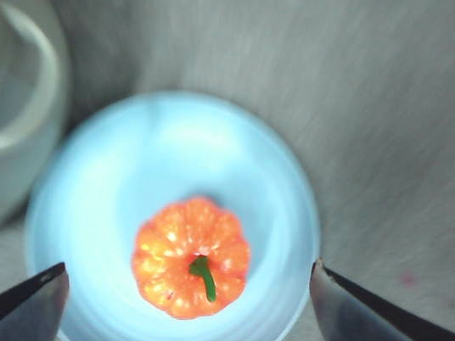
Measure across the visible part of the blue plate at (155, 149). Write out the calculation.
Real size ≈ 20.2 cm
Edges: (28, 258), (317, 218)
Size in the image = √((317 - 28)² + (258 - 218)²) = 292 px
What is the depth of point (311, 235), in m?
0.266
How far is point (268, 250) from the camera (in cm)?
28.6
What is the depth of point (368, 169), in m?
0.295
